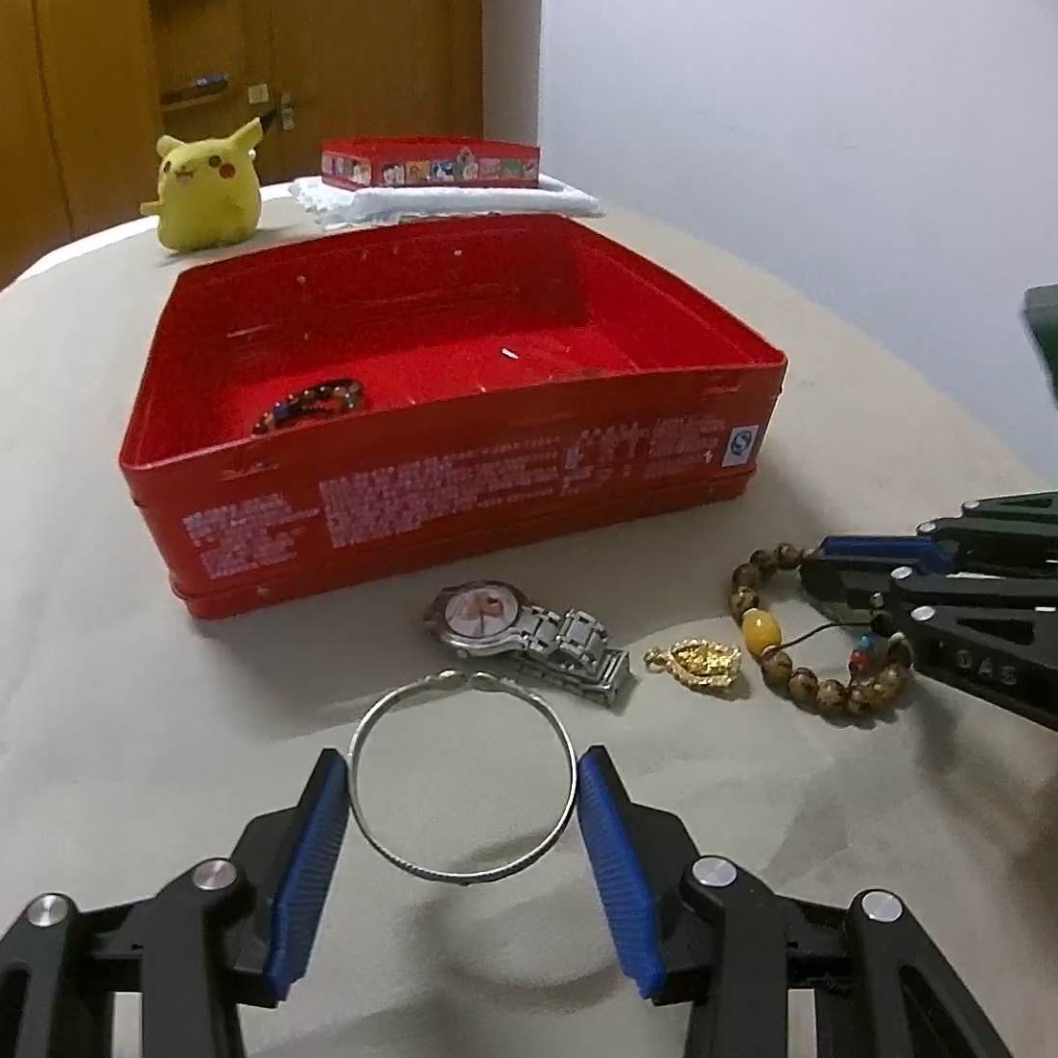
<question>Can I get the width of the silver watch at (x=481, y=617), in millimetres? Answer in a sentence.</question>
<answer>The width of the silver watch at (x=481, y=617) is 22 millimetres.</answer>
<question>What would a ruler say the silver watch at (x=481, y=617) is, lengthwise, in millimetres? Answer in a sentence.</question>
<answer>The object referred to as the silver watch at (x=481, y=617) is roughly 67 millimetres long.</answer>
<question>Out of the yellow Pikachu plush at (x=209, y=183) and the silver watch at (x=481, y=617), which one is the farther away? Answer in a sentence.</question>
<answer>Between the silver watch at (x=481, y=617) and the yellow Pikachu plush at (x=209, y=183), the one that lies farther from the camera is the yellow Pikachu plush.</answer>
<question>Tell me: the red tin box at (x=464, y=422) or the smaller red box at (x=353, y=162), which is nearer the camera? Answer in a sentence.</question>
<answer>Between the red tin box at (x=464, y=422) and the smaller red box at (x=353, y=162), the one that comes first in depth is the red tin box.</answer>
